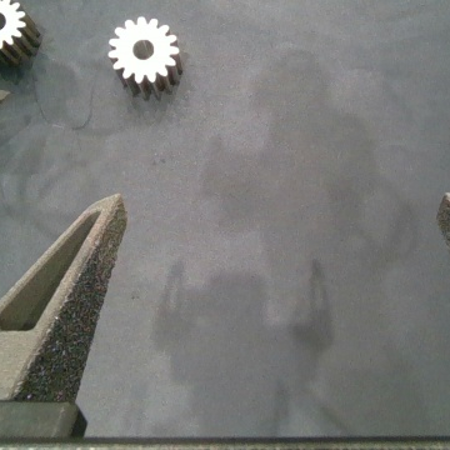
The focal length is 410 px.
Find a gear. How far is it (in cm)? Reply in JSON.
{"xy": [145, 51], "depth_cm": 30.0}
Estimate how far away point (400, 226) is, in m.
0.315
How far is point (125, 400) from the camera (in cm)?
29.3
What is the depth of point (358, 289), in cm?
30.8
